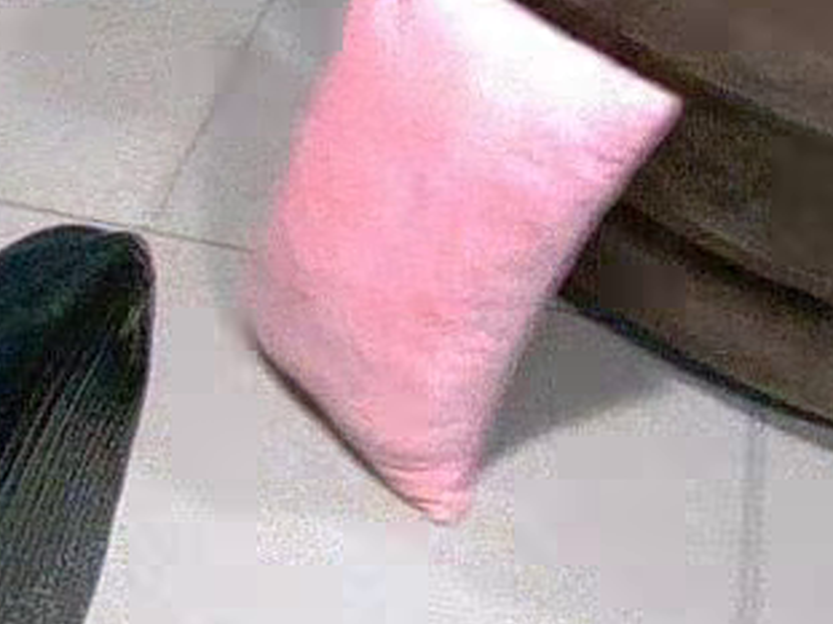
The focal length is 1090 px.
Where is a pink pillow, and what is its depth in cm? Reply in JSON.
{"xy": [467, 137], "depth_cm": 69.1}
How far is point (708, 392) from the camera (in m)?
0.89
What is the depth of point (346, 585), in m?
0.79
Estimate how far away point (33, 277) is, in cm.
8.2
